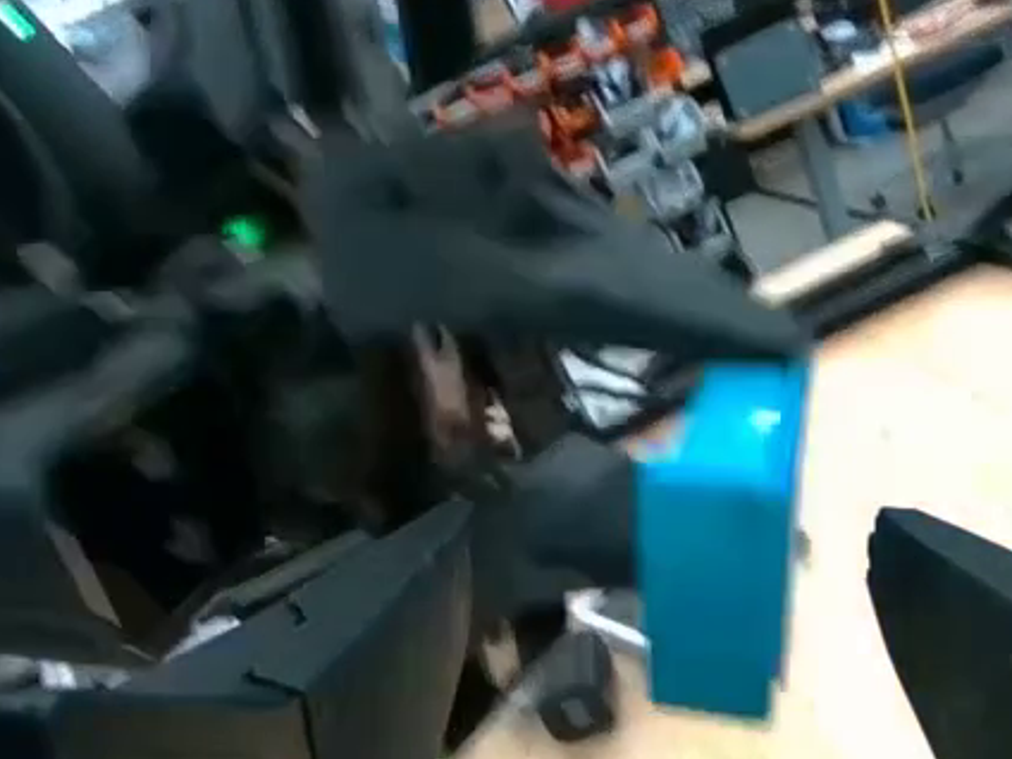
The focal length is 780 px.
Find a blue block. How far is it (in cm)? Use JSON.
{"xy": [719, 483], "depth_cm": 9.0}
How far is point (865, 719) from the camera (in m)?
0.305
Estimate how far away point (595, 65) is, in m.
2.027
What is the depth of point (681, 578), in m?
0.095
